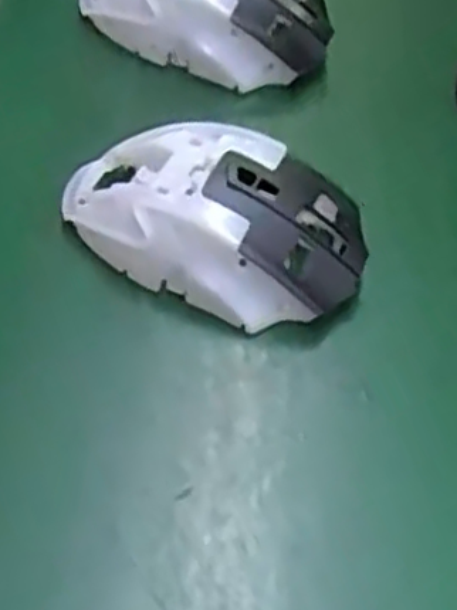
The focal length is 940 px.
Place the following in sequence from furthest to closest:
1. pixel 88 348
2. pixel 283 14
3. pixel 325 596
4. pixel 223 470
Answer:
pixel 283 14
pixel 88 348
pixel 223 470
pixel 325 596

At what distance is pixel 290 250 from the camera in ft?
1.092

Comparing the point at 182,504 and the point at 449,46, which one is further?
the point at 449,46

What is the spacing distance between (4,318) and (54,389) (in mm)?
36

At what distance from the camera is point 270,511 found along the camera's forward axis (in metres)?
0.296

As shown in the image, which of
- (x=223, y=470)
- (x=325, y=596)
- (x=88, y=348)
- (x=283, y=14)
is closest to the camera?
(x=325, y=596)

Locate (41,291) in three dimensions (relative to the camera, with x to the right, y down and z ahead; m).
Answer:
(-0.070, -0.005, 0.354)

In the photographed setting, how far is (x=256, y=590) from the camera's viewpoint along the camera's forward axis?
0.282 metres

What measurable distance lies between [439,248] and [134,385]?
0.131 metres

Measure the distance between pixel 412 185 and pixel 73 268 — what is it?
0.144 m

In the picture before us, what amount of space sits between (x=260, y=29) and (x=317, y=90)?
0.119 feet

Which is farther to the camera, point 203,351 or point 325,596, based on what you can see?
point 203,351

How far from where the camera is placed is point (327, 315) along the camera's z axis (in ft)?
1.122

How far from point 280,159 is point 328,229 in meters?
0.033

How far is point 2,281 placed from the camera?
0.355 m

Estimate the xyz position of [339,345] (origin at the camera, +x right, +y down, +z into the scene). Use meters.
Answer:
(0.040, 0.015, 0.338)

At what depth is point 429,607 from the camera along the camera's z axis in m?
0.281

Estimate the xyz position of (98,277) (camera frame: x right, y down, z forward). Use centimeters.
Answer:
(-4.9, -1.0, 35.6)

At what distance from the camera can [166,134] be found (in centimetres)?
35.2

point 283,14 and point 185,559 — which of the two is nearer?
point 185,559

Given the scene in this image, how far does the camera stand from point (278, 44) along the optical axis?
1.365 feet

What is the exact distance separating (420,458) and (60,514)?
0.119m

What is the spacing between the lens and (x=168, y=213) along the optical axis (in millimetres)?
333
